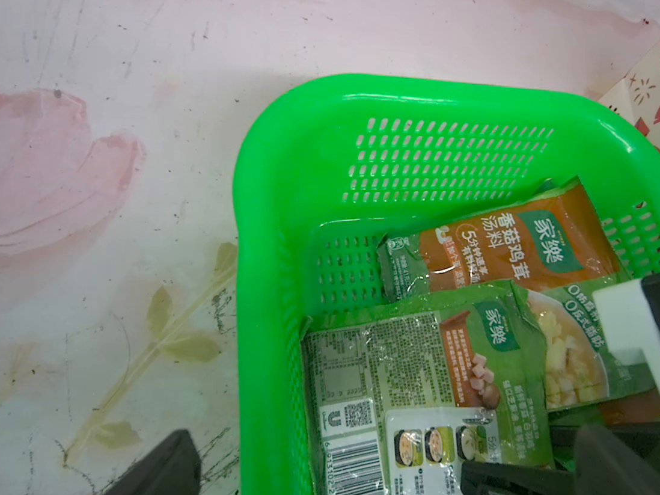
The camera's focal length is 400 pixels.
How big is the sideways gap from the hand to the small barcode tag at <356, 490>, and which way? 0.6 in to the left
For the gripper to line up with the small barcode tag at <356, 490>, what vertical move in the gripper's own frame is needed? 4.8 in down
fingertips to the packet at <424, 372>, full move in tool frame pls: 0.8 in to the right, 3.4 in down and 4.2 in forward
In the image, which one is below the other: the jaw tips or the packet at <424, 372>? the jaw tips
